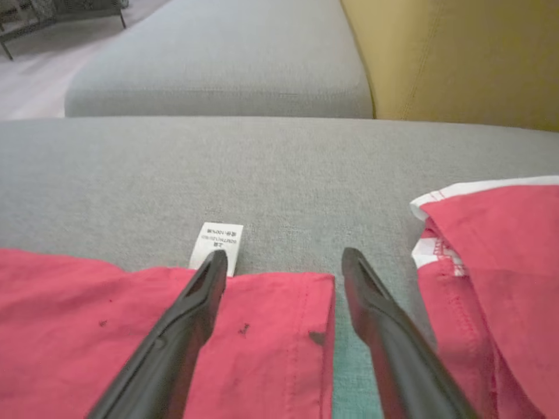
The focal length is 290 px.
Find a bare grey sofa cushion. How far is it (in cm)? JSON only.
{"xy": [225, 57], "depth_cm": 50.3}
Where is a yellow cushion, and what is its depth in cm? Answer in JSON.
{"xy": [510, 63], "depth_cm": 36.1}
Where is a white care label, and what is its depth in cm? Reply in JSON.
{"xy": [218, 237], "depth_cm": 18.4}
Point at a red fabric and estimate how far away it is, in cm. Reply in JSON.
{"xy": [29, 322], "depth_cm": 14.7}
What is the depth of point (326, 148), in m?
0.272
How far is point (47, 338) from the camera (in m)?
0.142
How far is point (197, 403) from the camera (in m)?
0.129
